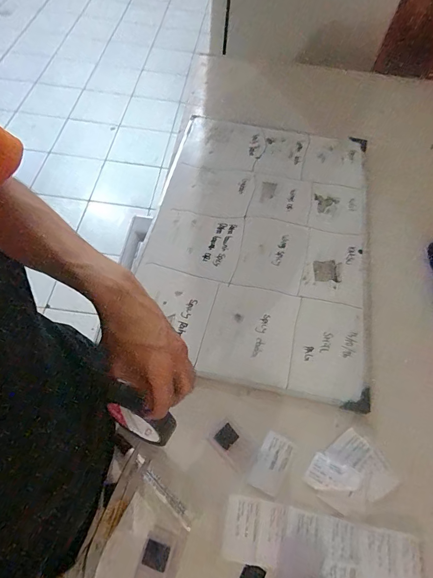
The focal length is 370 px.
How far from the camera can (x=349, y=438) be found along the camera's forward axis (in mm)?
487

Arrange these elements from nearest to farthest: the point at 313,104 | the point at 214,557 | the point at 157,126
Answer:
the point at 214,557
the point at 313,104
the point at 157,126

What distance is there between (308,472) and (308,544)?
0.247ft

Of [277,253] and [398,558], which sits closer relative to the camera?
[398,558]

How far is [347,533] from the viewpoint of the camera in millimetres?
435

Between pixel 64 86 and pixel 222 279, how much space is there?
1968 millimetres

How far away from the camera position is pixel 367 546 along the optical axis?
16.83 inches

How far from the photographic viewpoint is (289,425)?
49.6cm

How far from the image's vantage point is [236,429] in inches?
19.28

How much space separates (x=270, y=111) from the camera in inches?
43.10

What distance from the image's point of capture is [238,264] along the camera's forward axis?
624 mm

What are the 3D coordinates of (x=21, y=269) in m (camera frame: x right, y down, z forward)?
(-0.204, -0.021, 0.383)

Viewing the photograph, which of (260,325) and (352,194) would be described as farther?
(352,194)

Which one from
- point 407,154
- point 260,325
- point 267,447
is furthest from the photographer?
point 407,154

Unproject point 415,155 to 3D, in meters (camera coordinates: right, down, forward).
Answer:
(0.468, -0.315, 0.866)

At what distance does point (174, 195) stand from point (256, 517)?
0.532 meters

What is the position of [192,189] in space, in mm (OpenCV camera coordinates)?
(-47, -190, 702)

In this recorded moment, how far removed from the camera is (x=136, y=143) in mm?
1884

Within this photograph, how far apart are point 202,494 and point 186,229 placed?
1.365 ft

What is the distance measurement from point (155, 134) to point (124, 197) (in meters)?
0.412

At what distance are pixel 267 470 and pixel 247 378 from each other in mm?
120

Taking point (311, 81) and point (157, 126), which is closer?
point (311, 81)

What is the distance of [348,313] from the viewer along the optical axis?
578 mm
